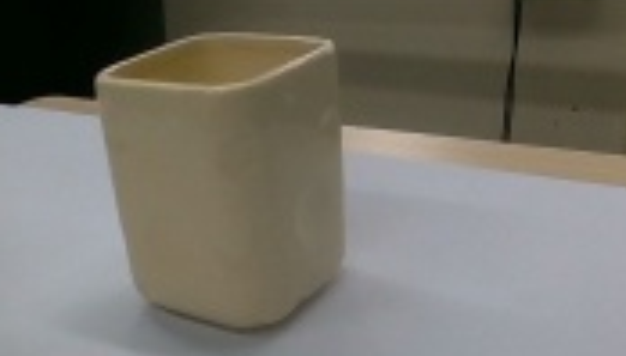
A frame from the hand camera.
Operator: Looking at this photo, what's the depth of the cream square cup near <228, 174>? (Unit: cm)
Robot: 29.8 cm
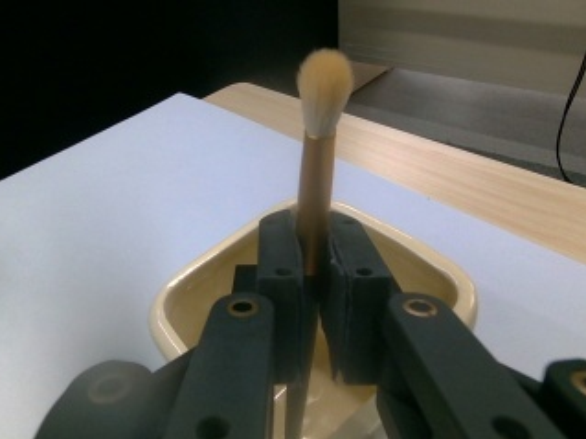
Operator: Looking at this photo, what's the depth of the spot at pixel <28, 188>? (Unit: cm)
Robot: 41.9 cm
